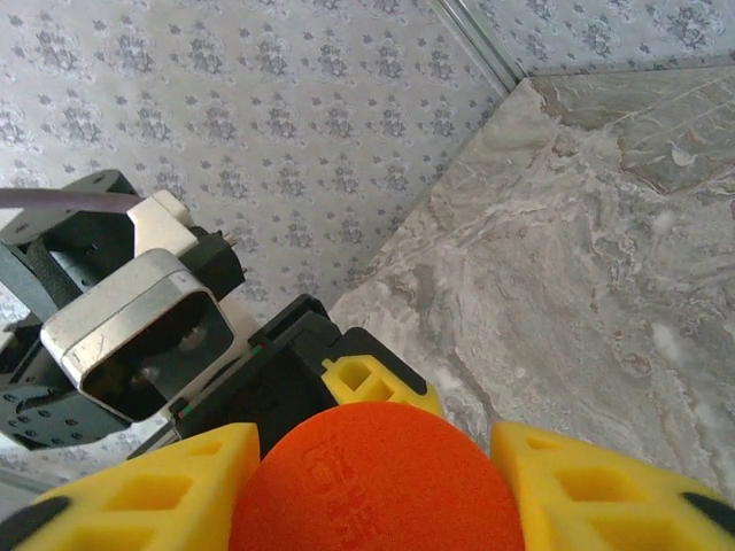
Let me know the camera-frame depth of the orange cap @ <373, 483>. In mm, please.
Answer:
82 mm
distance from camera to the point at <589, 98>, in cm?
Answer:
53.2 cm
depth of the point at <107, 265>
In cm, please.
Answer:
19.5 cm
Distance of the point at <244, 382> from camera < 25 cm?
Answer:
yep
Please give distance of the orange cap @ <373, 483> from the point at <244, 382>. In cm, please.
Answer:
10.3 cm
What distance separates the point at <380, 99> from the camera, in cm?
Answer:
68.7 cm
